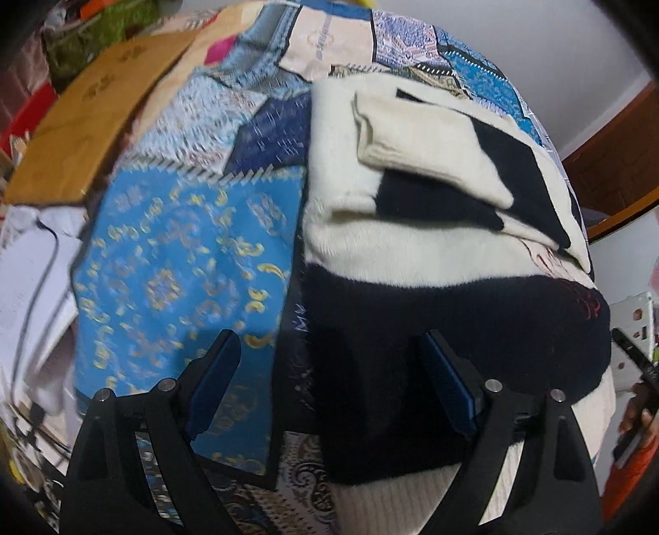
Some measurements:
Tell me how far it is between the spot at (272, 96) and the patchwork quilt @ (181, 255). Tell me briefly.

Best guess: 22.0 centimetres.

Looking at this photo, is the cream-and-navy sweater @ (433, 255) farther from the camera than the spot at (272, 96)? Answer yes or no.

No

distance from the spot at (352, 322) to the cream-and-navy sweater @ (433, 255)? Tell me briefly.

6.3 centimetres or so.

